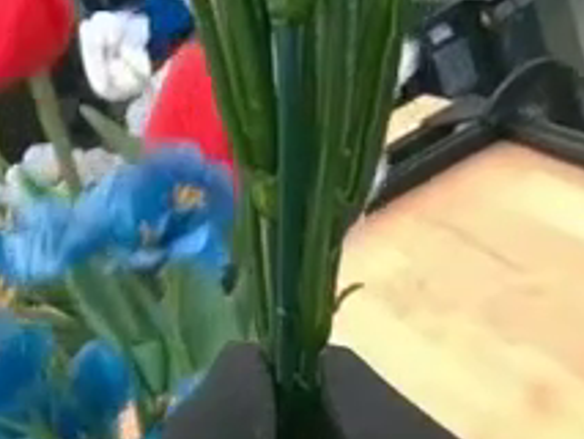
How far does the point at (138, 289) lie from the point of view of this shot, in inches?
8.1in
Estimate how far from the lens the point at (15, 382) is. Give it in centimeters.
19.7cm
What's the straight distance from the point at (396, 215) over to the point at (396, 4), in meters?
0.717m
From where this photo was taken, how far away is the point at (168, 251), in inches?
8.1in
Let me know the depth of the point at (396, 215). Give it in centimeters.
80.3cm
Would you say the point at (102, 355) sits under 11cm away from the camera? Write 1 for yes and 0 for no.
0
